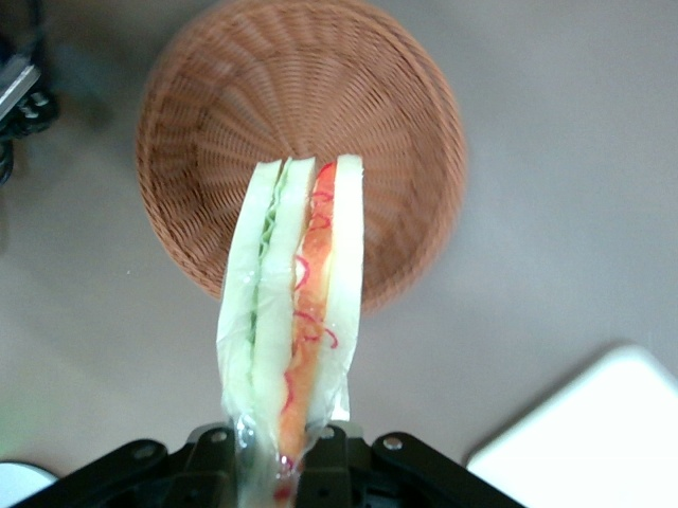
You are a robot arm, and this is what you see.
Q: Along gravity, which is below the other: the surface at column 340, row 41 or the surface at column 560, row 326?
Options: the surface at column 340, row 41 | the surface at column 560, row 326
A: the surface at column 560, row 326
